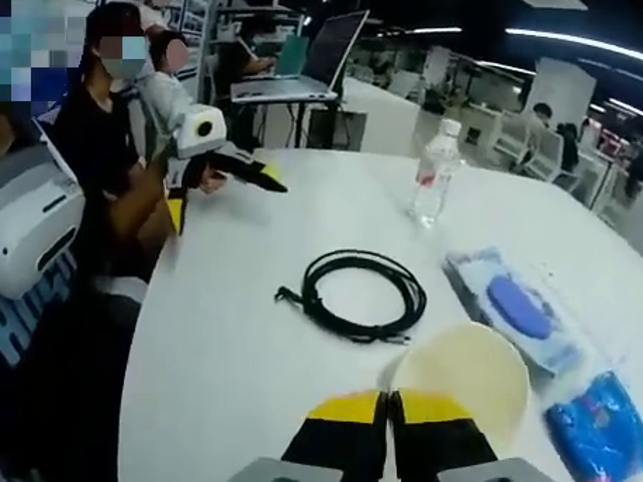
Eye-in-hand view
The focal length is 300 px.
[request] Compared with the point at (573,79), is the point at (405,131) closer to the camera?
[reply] Yes.
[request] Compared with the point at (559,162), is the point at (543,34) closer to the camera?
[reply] No.
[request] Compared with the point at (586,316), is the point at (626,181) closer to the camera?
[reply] No.
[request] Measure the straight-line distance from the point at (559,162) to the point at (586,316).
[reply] 2.68 metres.
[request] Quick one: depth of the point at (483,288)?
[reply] 0.33 metres.
